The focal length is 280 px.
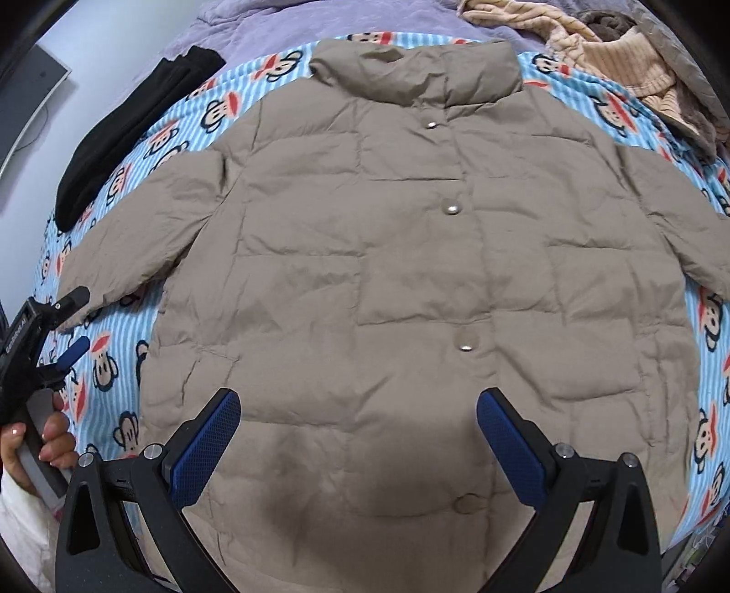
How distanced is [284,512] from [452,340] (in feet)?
0.512

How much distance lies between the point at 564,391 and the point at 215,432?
18.8cm

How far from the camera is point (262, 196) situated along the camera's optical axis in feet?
0.722

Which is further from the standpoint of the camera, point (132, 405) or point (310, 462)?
point (132, 405)

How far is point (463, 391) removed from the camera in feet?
0.477

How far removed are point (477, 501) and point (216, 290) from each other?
0.789 ft

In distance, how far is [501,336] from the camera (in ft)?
0.522

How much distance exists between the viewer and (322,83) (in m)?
0.225

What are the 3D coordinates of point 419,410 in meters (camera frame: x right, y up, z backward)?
(0.034, -0.053, -0.142)

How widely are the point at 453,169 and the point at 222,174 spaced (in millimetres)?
218

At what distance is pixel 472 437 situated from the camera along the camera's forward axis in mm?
137

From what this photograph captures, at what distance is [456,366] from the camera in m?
0.153

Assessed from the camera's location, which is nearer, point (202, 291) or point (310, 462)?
point (310, 462)

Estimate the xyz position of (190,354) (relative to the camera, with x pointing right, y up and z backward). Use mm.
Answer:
(-133, -34, -193)

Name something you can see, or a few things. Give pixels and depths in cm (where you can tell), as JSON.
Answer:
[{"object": "blue striped monkey-print blanket", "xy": [104, 365]}, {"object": "tan puffer jacket", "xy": [410, 256], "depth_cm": 18.3}]

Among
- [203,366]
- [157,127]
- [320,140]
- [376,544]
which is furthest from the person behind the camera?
[157,127]

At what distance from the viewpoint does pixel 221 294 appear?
20.0 cm

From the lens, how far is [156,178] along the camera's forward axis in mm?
249
